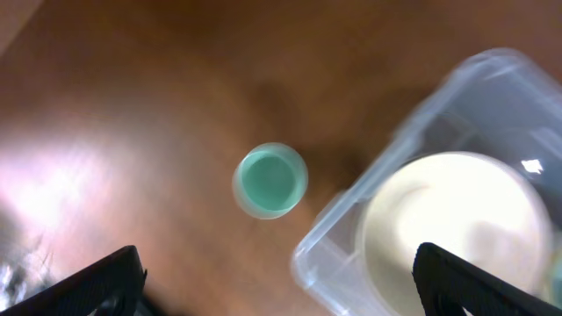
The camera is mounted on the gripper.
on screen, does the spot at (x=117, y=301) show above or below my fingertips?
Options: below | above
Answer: below
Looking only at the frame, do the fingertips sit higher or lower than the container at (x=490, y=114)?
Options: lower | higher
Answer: lower
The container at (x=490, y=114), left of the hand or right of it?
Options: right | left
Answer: right
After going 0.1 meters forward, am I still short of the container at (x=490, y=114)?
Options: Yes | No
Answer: Yes
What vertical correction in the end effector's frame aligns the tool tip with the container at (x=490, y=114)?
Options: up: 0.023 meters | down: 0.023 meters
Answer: down: 0.023 meters
